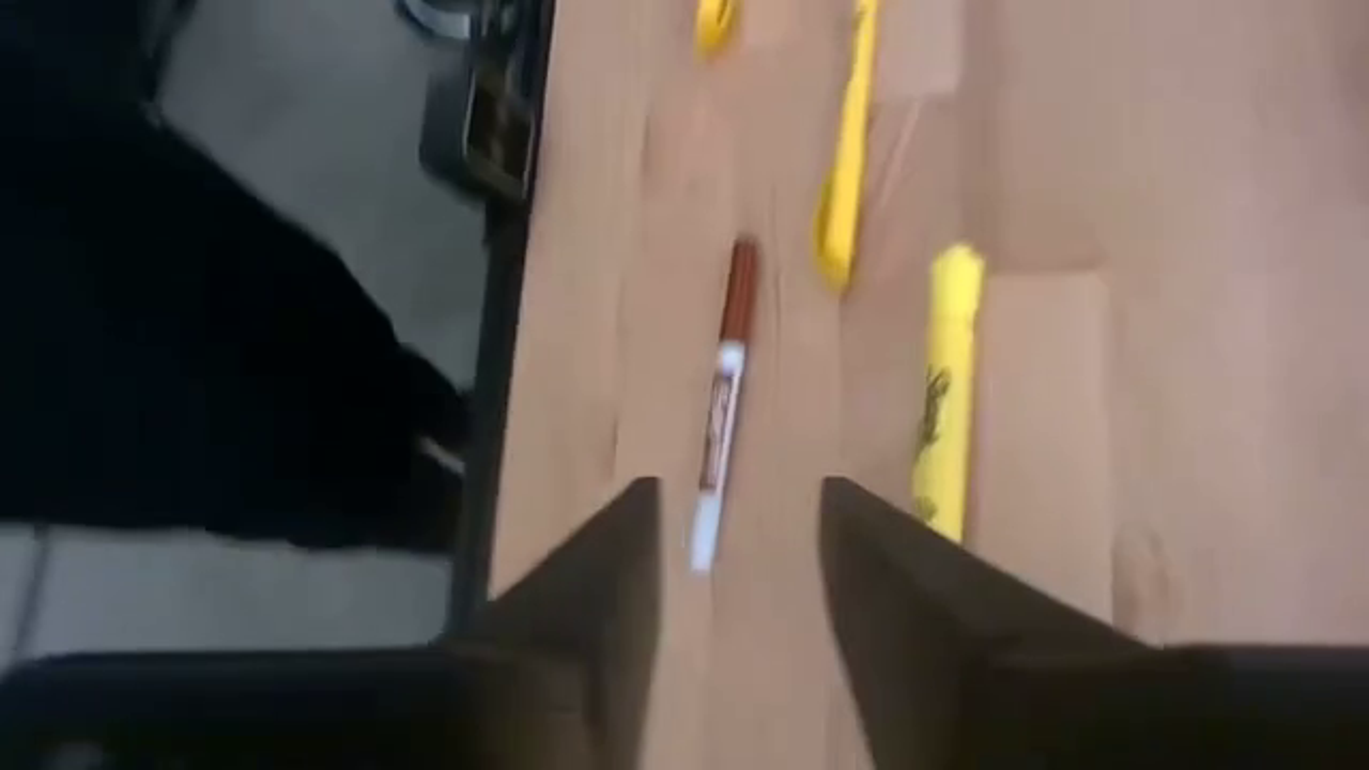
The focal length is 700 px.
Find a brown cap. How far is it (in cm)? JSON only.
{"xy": [741, 296], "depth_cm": 28.2}
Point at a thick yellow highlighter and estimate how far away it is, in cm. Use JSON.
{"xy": [940, 386], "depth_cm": 24.1}
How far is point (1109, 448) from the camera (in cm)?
23.4
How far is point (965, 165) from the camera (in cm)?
26.8
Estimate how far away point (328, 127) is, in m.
1.580
